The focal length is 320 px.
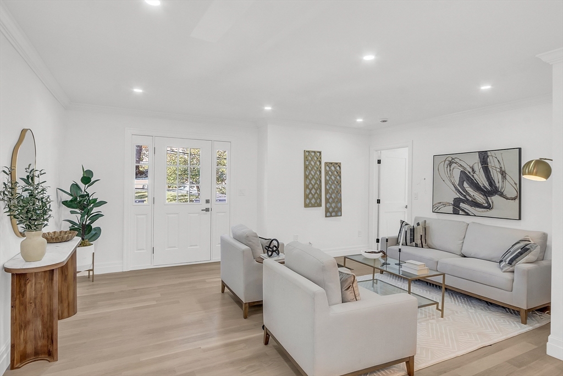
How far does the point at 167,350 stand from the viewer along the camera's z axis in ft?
8.45

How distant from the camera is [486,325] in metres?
3.08

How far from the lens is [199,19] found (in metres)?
2.17

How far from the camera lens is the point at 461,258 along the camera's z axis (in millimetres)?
3980

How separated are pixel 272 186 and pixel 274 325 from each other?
3.13 metres

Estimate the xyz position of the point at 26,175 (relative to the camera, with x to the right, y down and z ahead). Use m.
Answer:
(-2.15, -0.11, 2.73)

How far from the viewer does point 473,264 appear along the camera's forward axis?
3672 millimetres

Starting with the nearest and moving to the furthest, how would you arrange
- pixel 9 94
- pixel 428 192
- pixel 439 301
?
pixel 9 94
pixel 439 301
pixel 428 192

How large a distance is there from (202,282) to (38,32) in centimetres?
316

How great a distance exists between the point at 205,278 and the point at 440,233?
334cm

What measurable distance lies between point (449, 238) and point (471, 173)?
0.96 metres

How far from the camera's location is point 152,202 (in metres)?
4.98

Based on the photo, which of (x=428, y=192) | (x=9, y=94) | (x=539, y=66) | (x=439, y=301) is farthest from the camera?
(x=428, y=192)

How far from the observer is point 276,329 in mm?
2438

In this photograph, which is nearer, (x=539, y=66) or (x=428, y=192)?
(x=539, y=66)

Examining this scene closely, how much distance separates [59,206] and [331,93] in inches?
150

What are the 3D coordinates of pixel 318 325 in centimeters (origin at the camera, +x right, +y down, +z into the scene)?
(22, 81, 191)

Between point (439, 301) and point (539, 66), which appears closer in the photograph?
point (539, 66)

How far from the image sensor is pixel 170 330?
2.93 m

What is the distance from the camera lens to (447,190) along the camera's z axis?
15.8 feet

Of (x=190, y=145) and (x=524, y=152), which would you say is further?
(x=190, y=145)

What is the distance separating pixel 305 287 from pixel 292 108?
312cm

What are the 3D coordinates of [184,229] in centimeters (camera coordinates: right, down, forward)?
(-156, 66, 520)
